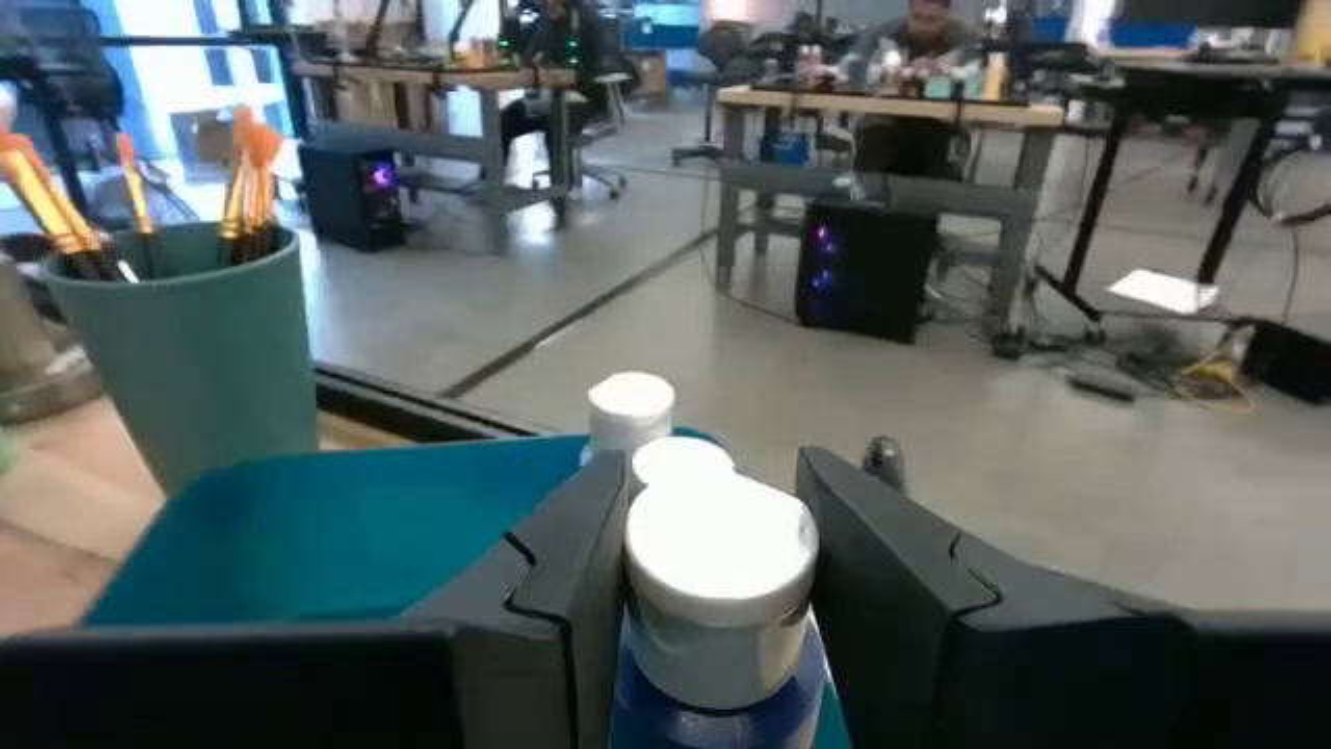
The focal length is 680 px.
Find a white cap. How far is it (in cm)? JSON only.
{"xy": [722, 531], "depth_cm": 8.9}
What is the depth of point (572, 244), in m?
3.502
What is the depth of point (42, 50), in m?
3.546
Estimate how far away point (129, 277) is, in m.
0.269
